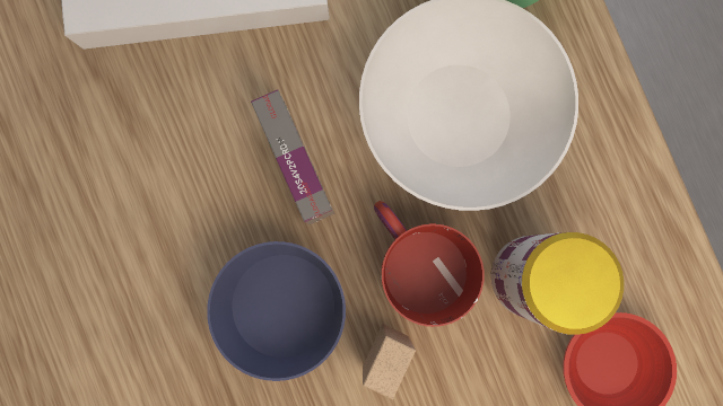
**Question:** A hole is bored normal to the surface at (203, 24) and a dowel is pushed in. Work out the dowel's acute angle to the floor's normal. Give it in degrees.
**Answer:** 89 deg

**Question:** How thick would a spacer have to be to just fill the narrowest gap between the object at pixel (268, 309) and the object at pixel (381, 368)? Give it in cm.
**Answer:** 2.7 centimeters

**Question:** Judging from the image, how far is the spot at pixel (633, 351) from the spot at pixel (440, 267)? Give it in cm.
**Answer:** 16.7 centimeters

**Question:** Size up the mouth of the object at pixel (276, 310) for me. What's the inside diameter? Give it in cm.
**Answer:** 9.8 centimeters

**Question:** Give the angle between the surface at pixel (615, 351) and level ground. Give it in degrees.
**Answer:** 0 deg

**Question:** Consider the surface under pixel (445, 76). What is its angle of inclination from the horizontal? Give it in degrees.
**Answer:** 0 deg

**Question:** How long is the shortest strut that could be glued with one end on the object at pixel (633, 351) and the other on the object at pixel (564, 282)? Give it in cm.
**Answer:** 1.5 centimeters

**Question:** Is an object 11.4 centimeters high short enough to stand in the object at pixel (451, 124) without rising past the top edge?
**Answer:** No

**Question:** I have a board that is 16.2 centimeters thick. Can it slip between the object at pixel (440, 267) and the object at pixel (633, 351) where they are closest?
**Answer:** No

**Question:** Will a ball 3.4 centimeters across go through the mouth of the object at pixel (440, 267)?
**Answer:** Yes

